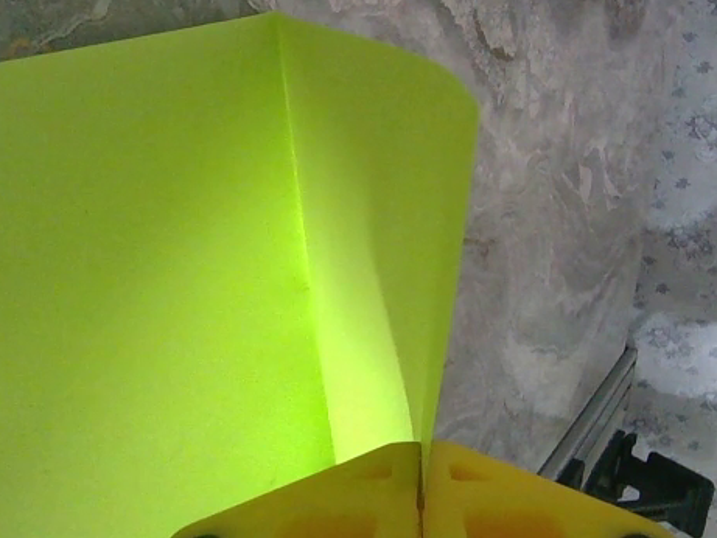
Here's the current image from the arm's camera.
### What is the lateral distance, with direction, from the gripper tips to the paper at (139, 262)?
left 5 cm

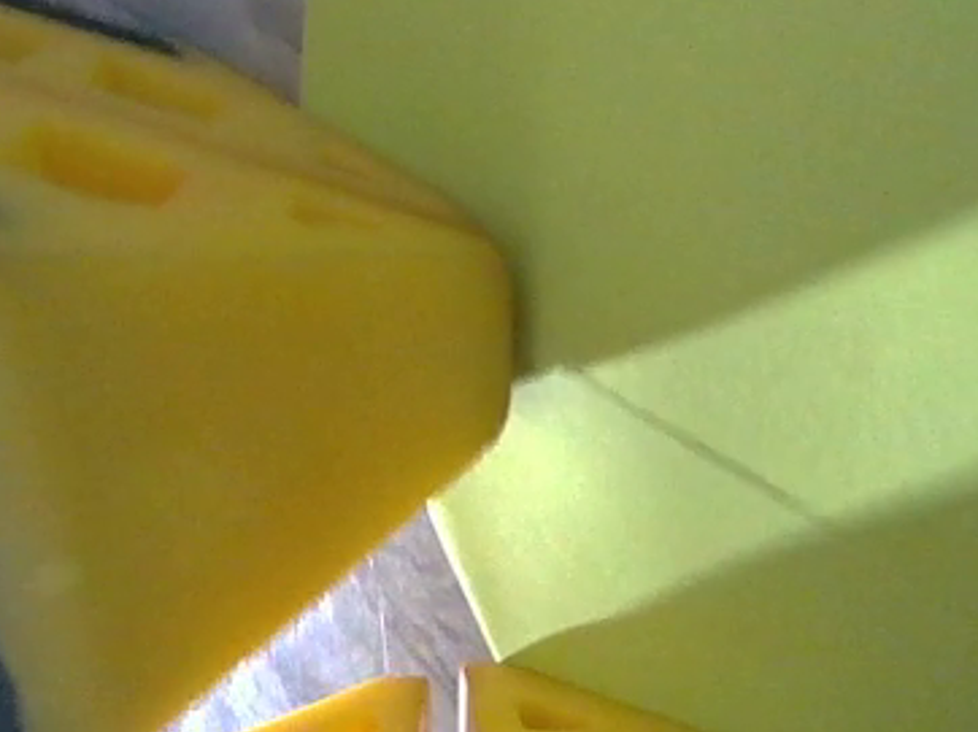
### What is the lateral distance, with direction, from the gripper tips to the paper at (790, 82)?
right 2 cm

